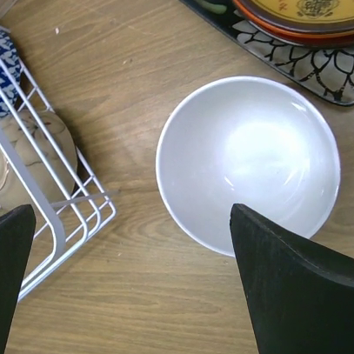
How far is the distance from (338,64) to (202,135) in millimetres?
100

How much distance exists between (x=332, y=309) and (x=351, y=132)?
20.6 cm

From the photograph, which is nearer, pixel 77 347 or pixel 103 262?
pixel 103 262

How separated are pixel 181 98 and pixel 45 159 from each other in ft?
0.41

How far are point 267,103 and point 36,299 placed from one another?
370 millimetres

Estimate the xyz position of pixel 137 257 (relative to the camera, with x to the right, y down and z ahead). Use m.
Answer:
(-0.041, 0.081, 0.344)

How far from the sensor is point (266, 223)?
11.8 centimetres

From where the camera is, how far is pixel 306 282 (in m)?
0.08

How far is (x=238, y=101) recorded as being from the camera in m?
0.24

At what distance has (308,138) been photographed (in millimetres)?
228

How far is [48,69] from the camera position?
1.184 feet

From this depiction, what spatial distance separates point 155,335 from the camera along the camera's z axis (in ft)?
1.14

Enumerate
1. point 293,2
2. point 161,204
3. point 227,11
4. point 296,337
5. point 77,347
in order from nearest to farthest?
point 296,337
point 293,2
point 227,11
point 161,204
point 77,347

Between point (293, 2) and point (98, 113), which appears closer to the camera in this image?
point (293, 2)

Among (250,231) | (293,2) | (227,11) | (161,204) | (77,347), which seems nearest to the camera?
(250,231)

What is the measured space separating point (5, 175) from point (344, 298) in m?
0.29

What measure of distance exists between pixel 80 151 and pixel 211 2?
195 millimetres

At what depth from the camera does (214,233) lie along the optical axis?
0.24 meters

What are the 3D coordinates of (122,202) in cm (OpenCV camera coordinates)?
(-5.6, 2.6, 34.3)

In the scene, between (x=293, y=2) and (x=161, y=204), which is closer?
(x=293, y=2)

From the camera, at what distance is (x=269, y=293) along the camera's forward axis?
0.346 feet

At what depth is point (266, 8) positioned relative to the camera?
0.715 ft

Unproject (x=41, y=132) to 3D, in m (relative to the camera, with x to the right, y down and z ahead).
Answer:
(-0.125, -0.041, 0.303)
